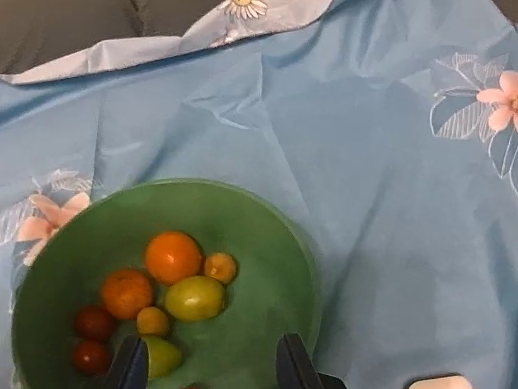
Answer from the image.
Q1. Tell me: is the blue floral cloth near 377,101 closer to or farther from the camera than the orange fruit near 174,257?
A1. Farther.

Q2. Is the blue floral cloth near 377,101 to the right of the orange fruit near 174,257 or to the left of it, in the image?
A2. Right.

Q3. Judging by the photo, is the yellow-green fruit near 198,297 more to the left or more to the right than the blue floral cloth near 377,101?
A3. Left.

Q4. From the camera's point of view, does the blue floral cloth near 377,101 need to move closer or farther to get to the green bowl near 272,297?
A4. Closer.

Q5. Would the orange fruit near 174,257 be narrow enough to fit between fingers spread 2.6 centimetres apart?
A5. No.

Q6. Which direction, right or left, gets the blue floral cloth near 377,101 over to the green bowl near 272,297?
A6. Left.

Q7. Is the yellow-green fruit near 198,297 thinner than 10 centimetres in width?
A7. Yes.

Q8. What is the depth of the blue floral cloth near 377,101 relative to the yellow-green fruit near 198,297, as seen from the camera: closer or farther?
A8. Farther.

